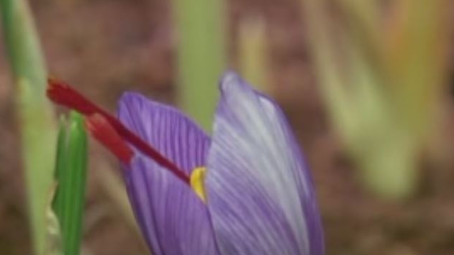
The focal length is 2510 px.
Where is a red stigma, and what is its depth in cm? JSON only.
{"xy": [111, 129], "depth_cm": 27.3}
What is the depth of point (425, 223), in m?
0.562
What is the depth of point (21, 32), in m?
0.335
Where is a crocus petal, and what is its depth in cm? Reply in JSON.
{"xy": [267, 228], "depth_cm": 27.3}
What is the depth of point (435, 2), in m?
0.554
